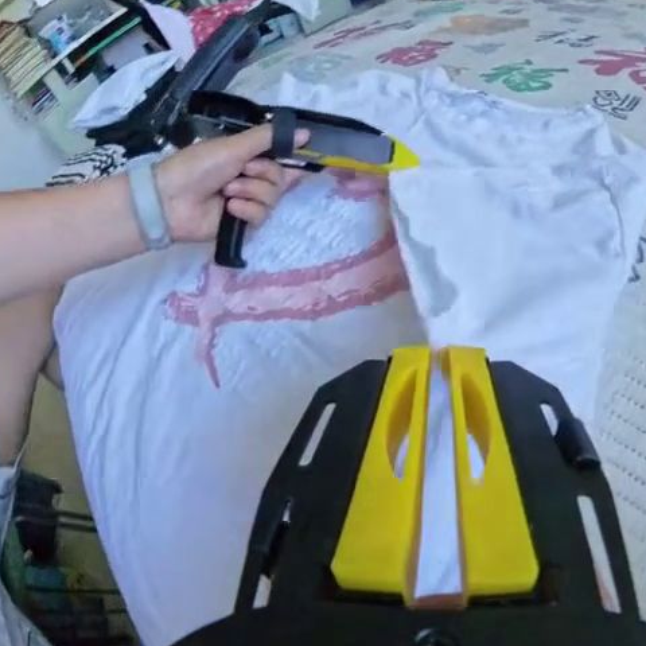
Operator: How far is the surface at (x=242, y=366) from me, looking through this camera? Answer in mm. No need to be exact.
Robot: 291 millimetres
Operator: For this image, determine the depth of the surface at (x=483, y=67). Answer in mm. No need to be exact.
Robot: 438 millimetres
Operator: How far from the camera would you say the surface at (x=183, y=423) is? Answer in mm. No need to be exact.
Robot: 292 millimetres
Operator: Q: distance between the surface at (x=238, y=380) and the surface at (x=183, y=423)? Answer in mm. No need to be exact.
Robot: 59 millimetres
